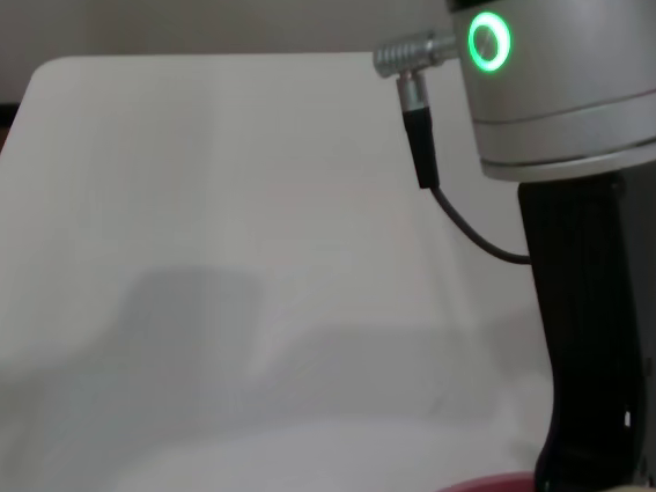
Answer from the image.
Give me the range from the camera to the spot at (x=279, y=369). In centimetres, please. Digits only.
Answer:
38.8
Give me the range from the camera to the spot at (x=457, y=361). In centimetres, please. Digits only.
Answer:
39.4
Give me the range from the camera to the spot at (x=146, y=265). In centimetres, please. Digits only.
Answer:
44.4
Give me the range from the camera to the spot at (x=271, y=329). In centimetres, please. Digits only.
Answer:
40.9
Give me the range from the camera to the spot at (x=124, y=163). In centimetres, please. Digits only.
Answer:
51.8
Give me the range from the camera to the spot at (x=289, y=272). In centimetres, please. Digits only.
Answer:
44.2
